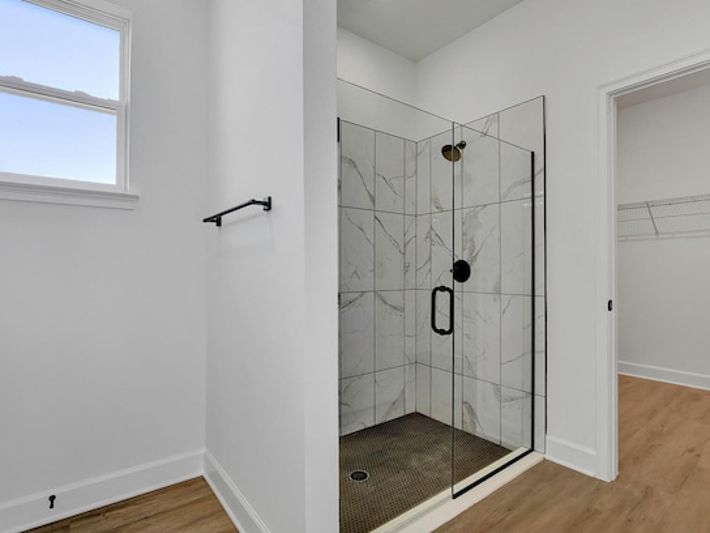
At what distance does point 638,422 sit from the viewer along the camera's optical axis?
2754 mm

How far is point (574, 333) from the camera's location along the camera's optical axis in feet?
7.19

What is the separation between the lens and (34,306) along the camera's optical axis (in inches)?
74.0

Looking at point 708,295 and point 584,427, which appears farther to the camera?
point 708,295

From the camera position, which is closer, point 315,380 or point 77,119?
point 315,380

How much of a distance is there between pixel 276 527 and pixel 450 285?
143 centimetres

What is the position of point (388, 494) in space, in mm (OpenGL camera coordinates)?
(165, -1105, -1931)

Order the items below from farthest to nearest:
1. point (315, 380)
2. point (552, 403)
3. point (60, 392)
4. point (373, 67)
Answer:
point (373, 67), point (552, 403), point (60, 392), point (315, 380)

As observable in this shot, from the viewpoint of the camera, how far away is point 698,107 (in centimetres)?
337

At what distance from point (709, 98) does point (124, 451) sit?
503 cm

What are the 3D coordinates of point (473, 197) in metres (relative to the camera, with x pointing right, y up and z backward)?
(0.70, 0.40, -2.31)

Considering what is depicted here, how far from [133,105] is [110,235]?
0.69 metres

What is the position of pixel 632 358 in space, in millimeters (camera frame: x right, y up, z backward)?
(2793, -924, -3884)

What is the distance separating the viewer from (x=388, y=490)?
6.44ft

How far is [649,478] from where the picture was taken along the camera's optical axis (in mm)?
2023

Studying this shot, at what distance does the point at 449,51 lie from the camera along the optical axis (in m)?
2.93

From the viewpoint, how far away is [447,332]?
7.27 ft

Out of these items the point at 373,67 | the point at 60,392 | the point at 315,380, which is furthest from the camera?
the point at 373,67

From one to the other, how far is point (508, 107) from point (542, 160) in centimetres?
46

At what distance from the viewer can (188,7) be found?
2.26 metres

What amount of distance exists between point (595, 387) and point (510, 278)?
729 millimetres

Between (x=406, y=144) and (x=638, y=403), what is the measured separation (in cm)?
282

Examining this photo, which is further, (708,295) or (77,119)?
(708,295)
